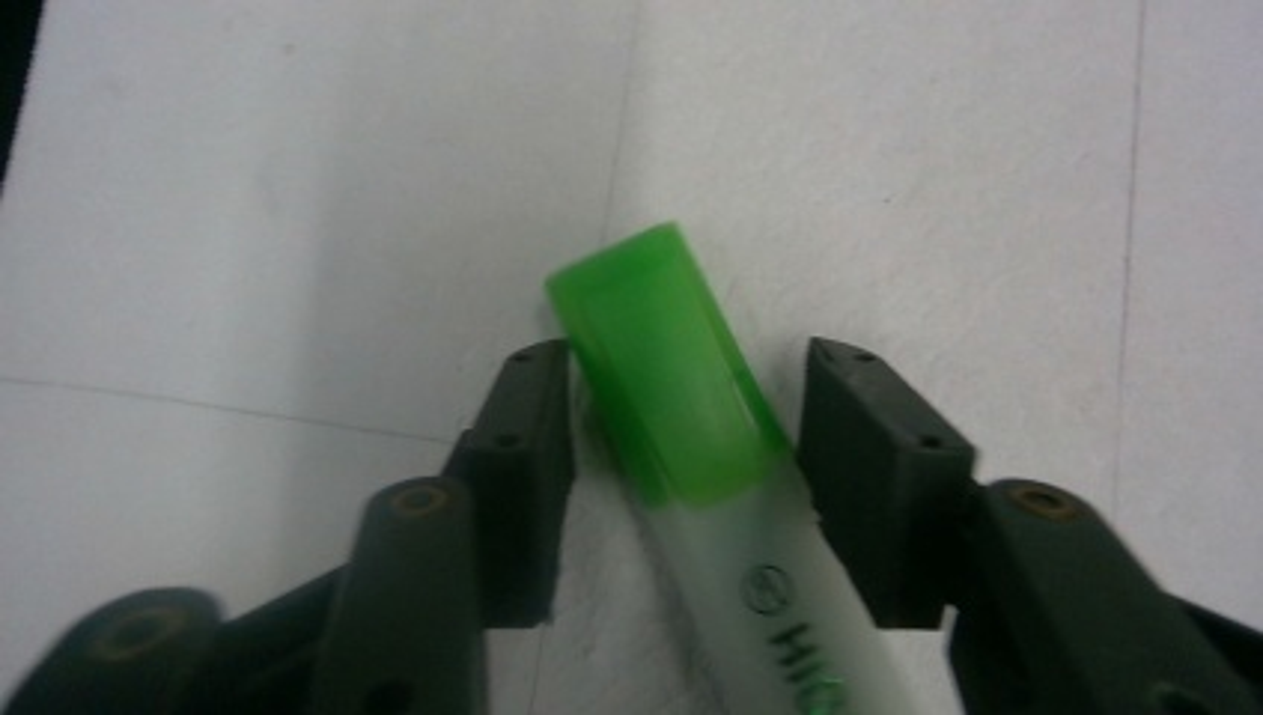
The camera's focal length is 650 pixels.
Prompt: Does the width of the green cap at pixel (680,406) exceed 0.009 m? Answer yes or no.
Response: Yes

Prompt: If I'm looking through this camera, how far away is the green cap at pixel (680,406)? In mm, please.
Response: ~89 mm

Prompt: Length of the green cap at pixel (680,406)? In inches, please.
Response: ~1.5 in

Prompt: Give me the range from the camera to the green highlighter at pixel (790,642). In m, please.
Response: ~0.096 m

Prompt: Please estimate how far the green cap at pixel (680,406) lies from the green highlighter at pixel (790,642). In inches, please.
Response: ~1.6 in

